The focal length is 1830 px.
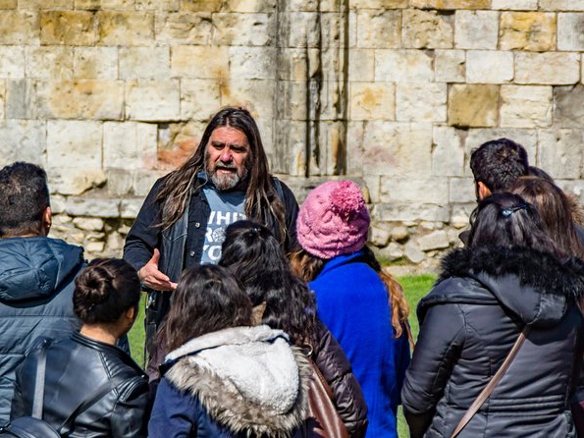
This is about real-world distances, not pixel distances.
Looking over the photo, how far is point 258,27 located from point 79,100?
206 cm

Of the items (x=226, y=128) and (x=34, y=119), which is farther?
(x=34, y=119)

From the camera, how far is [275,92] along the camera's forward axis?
63.1 ft

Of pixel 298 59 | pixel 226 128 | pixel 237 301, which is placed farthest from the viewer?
pixel 298 59

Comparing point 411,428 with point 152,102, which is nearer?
point 411,428

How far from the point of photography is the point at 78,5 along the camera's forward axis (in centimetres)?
1928

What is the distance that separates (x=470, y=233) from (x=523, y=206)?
0.27 metres

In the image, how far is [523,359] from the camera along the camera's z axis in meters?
6.46

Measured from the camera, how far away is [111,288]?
6.39 metres

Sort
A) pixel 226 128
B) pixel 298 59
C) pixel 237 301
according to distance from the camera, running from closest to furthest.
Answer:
1. pixel 237 301
2. pixel 226 128
3. pixel 298 59

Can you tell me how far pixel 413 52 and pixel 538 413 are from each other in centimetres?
1316

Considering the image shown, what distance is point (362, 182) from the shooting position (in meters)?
19.5

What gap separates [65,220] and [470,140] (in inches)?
173

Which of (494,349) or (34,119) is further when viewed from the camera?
(34,119)

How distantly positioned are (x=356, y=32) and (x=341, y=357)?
42.1 feet

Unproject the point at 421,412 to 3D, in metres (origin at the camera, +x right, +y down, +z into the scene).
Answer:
(0.47, 0.71, 6.67)

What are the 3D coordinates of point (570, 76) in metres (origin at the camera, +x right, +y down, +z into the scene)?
(2.97, -1.52, 19.44)

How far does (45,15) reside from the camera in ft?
63.2

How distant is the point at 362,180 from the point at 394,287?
1190 centimetres

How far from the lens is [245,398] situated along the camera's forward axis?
5884mm

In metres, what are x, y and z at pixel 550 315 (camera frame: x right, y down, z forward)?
(0.91, 0.34, 6.42)

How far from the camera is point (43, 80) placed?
19335 millimetres

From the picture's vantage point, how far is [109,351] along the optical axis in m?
6.33
